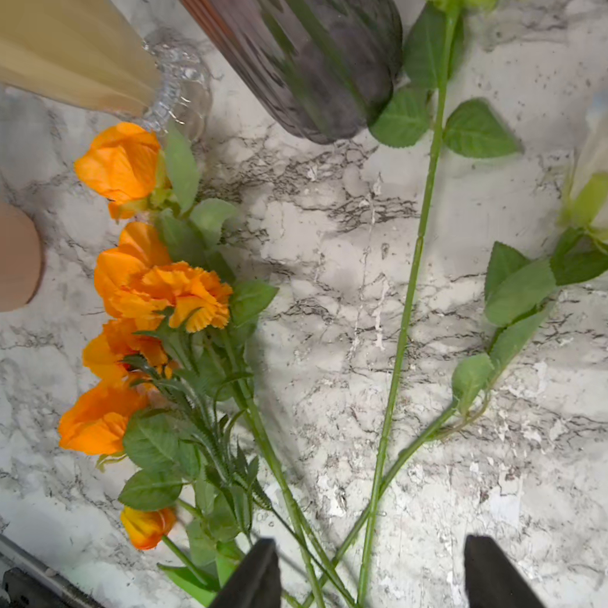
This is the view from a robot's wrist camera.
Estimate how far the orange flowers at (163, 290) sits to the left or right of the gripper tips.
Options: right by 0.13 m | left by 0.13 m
left by 0.13 m
